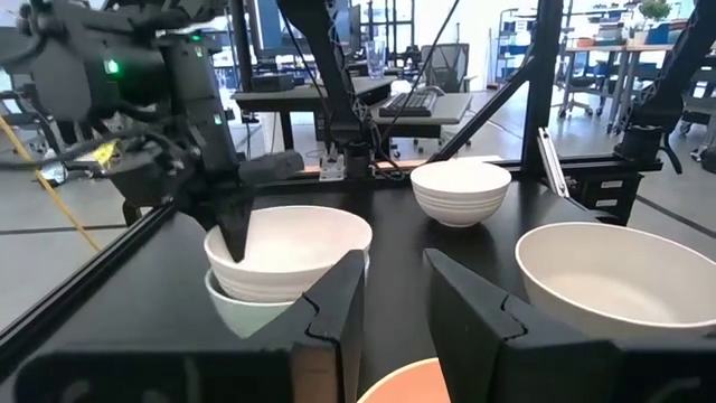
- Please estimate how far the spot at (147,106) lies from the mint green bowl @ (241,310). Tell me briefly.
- That's roughly 18 cm.
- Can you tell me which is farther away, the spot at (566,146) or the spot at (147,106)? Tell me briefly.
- The spot at (566,146) is the farther one.
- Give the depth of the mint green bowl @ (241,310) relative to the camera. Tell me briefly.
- 28 cm, roughly.
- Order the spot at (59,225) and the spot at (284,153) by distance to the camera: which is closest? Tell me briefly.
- The spot at (284,153) sits closer.
